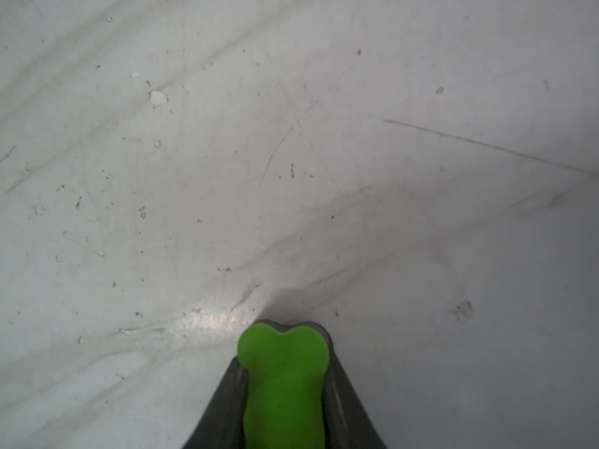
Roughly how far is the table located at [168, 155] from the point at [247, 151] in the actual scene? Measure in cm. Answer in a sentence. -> The distance from the table located at [168, 155] to the point at [247, 151] is 3.6 centimetres.
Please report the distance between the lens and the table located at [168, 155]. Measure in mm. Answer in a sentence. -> Relative to the camera, the table located at [168, 155] sits at a depth of 108 millimetres.
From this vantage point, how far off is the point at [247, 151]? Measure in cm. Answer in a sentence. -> Relative to the camera, the point at [247, 151] sits at a depth of 10.4 centimetres.
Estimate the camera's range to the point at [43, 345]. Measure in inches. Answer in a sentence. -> The camera sees the point at [43, 345] at a depth of 4.8 inches.
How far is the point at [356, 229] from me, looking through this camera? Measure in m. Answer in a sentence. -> The camera is separated from the point at [356, 229] by 0.099 metres.
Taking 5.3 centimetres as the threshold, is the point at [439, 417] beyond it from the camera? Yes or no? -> yes
